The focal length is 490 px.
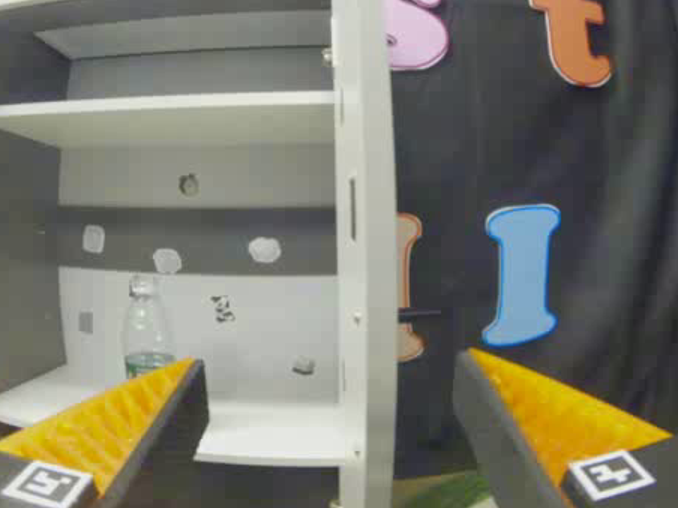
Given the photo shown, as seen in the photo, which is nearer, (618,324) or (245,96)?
(245,96)

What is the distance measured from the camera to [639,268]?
2.884ft

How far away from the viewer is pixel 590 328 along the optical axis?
2.994 ft

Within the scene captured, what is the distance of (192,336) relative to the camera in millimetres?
812

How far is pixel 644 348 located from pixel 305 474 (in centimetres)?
76.9

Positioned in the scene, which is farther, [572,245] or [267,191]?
[572,245]

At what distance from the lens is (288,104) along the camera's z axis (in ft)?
1.52

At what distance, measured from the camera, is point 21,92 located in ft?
1.94

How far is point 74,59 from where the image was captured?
720 mm

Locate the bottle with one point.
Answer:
(144,328)

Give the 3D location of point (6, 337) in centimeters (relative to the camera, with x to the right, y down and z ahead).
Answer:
(-50.5, 17.7, 61.3)

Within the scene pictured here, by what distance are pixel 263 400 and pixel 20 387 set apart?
0.41m

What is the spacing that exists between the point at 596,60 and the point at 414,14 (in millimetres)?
405

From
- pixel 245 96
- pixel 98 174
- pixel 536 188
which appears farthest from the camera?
pixel 536 188

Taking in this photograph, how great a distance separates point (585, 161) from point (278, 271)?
64.2 cm

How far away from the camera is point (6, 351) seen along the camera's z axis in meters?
0.61

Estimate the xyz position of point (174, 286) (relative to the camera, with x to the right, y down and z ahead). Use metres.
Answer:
(-0.281, 0.073, 0.799)

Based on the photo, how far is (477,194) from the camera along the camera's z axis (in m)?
0.86
